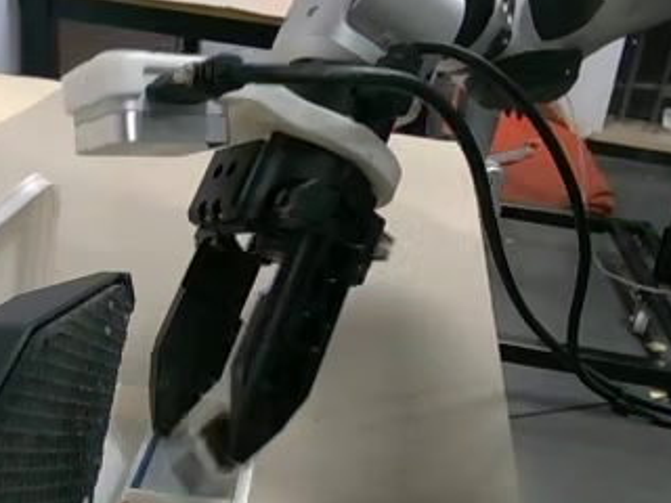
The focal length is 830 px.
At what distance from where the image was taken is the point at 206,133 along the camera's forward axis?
0.898 ft

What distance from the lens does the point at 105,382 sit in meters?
0.096

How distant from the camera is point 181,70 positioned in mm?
262

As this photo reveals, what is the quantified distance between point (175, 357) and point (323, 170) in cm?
9.2

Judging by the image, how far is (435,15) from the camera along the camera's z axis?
0.339 m

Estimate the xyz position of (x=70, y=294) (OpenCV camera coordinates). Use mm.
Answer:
(-29, 5, 90)

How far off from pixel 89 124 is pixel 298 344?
0.324ft

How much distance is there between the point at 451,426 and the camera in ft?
1.272

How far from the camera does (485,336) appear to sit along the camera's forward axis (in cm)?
47.2

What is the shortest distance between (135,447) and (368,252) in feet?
0.395

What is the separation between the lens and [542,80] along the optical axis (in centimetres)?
44.5

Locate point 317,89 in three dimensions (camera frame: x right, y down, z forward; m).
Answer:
(-0.006, -0.053, 0.272)

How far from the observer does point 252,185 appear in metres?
0.266

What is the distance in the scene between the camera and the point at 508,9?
41.3 centimetres

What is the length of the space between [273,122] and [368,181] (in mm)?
37

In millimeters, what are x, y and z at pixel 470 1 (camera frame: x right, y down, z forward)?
(62, -116, 381)
